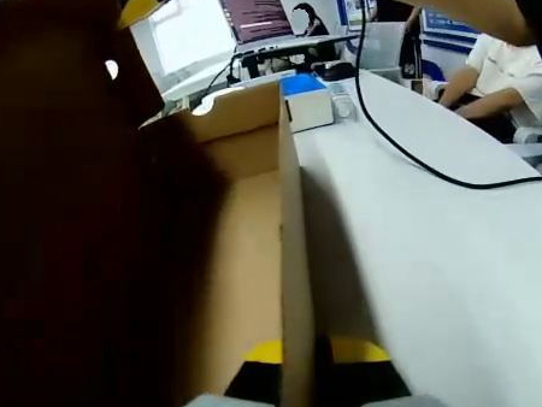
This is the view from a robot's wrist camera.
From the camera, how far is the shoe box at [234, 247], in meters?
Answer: Approx. 0.193 meters.
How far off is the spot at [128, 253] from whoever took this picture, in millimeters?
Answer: Approx. 165 millimeters.
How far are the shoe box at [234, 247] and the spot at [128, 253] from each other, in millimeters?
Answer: Approx. 83 millimeters.
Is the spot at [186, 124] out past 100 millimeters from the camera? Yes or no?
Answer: Yes.
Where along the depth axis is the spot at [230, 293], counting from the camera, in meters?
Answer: Approx. 0.161 meters.
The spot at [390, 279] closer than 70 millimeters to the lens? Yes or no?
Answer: No.
